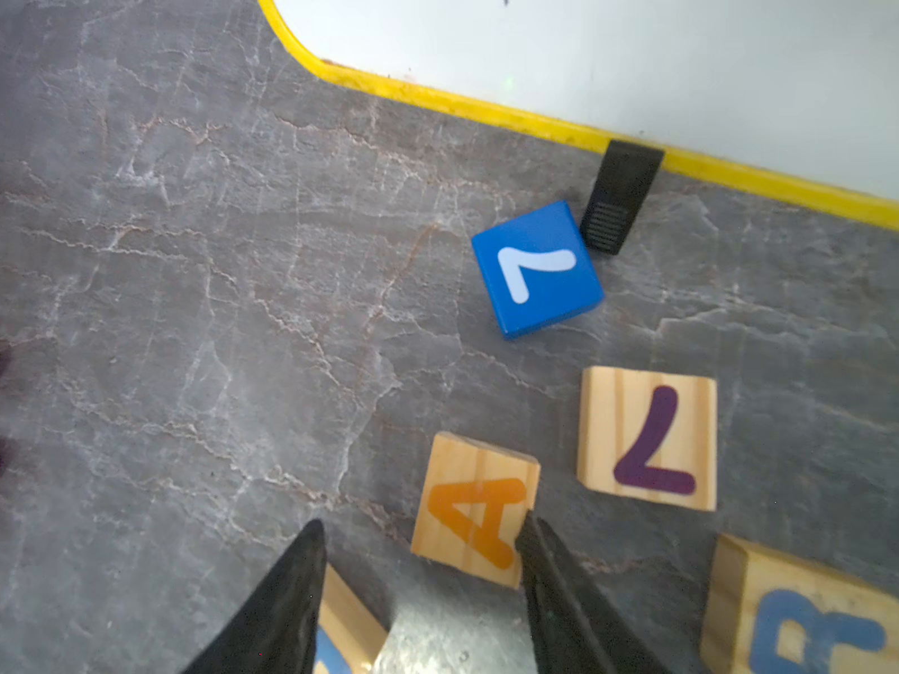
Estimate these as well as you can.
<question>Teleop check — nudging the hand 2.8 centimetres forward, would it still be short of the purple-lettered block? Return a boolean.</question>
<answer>False</answer>
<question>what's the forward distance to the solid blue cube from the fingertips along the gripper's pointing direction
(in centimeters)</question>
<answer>4.0</answer>
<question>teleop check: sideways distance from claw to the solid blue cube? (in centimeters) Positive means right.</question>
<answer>3.2</answer>
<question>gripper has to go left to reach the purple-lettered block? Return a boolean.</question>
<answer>False</answer>
